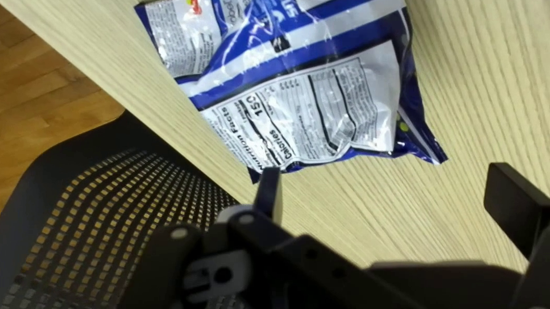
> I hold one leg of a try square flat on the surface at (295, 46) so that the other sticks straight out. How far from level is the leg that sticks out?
~58 deg
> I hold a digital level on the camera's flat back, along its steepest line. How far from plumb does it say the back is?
~39 deg
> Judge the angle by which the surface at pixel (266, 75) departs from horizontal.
~10 deg
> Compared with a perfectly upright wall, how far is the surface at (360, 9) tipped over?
~52 deg
